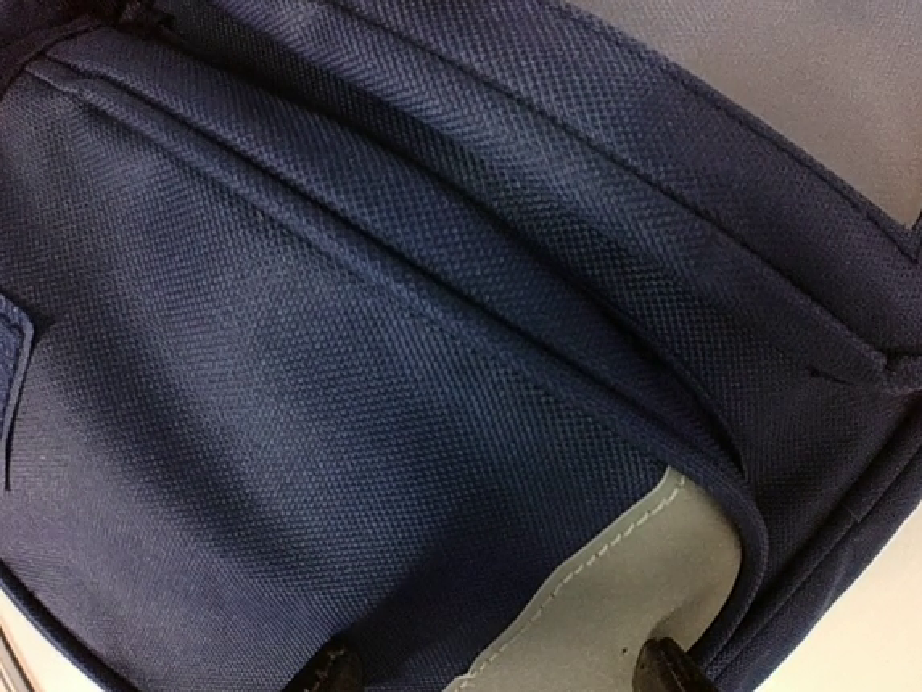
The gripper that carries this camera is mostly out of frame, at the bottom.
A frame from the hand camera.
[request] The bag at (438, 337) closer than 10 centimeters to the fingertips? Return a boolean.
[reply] True
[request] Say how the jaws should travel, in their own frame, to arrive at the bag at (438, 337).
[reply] Left 1.1 centimeters / up 5.9 centimeters / forward 1.2 centimeters
